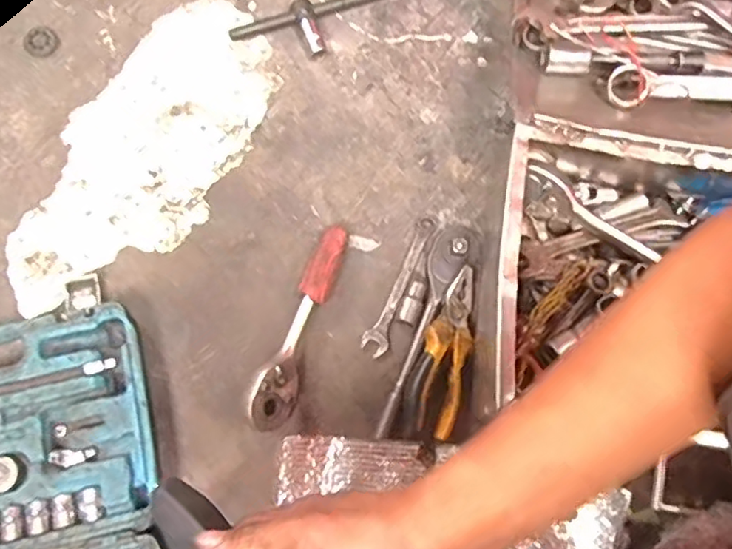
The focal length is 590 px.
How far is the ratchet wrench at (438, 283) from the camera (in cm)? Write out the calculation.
Edge pixels: (471, 231), (374, 435)
Physical size across the line of sight ≈ 20.8 cm
Size in the image = √((471 - 374)² + (435 - 231)²) = 226 px
Distance = focal length · physical size / size in the image = 590 · 20.8 / 226 = 54.3 cm
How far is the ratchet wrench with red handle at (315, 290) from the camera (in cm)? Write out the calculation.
Edge pixels: (336, 224), (259, 430)
Physical size across the line of sight ≈ 20.1 cm
Size in the image = √((336 - 259)² + (430 - 224)²) = 220 px
Distance = focal length · physical size / size in the image = 590 · 20.1 / 220 = 53.9 cm
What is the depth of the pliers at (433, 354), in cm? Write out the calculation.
Edge pixels: (471, 266), (434, 438)
Physical size across the line of sight ≈ 15.7 cm
Size in the image = √((471 - 434)² + (438 - 266)²) = 176 px
Distance = focal length · physical size / size in the image = 590 · 15.7 / 176 = 52.6 cm
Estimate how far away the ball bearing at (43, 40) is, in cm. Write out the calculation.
Edge pixels: (22, 43), (60, 43)
Physical size across the line of sight ≈ 4.0 cm
Size in the image = 60 - 22 = 38 px
Distance = focal length · physical size / size in the image = 590 · 4.0 / 38 = 62.1 cm
